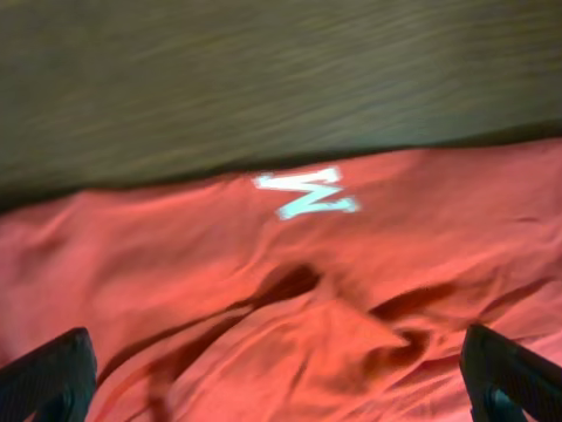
depth at the point at <45, 143> (centimetres) = 18.3
3D distance between the point at <561, 283> and the point at <292, 170> (centimetres) = 18.5
the point at <49, 170> z distance from camera (centimetres) = 18.6
far object the point at <365, 339> vs the point at <97, 60> = point at <365, 339>
the point at <502, 32> depth from viewpoint (centimetres) = 21.0
the point at <292, 170> vs the point at <561, 283> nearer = point at <292, 170>
